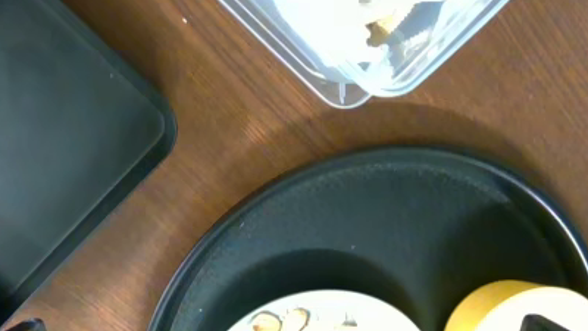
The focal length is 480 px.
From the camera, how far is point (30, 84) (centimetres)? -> Relative to the camera, point (30, 84) sits at a depth of 29.1 cm.
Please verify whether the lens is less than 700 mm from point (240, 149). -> Yes
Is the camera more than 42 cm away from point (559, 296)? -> No
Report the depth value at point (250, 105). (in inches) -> The estimated depth of point (250, 105) from the camera is 12.6 in.
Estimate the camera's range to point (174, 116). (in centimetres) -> Looking through the camera, point (174, 116) is about 30.3 cm away.
